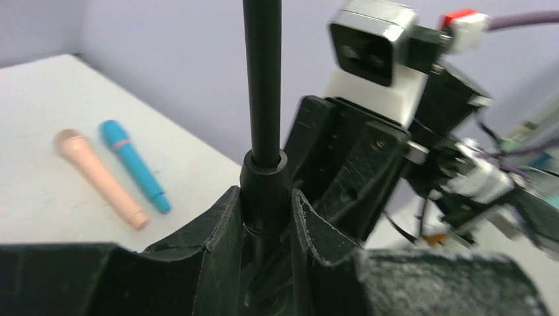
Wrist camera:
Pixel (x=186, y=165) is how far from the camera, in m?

0.686 m, roughly.

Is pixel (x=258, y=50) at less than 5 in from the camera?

yep

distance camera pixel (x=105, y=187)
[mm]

I'd estimate 509 mm.

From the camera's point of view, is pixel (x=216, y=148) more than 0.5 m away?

yep

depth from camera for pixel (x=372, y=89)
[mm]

It's roughly 178 mm from the lens.

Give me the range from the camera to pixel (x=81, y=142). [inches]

Close to 20.6 in.

